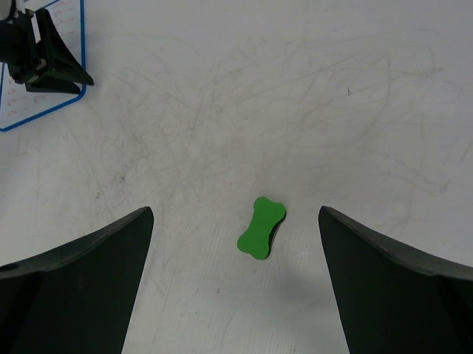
1. Which way must you shift to be aligned with the green eraser: left or right?
Right
2. how far do the fingers have to go forward to get to the green eraser
7.6 cm
